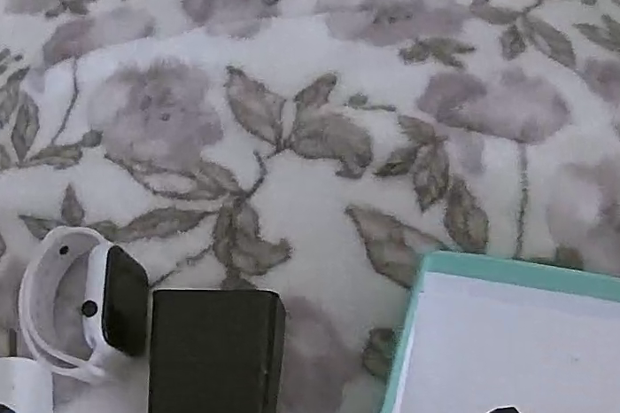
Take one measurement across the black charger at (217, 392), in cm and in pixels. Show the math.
Physical size ≈ 4.1 cm
Opposite edges: (149, 389), (277, 395)
Apparent size = √((277 - 149)² + (395 - 389)²) = 128 px
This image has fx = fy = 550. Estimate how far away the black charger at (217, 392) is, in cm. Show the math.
Distance from the camera = focal length · physical size / apparent size = 550 · 4.1 / 128 = 17.6 cm
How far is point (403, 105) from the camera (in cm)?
23.1
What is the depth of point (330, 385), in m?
0.187
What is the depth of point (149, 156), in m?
0.238
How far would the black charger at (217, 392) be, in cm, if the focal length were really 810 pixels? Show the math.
Distance from the camera = focal length · physical size / apparent size = 810 · 4.1 / 128 = 25.9 cm
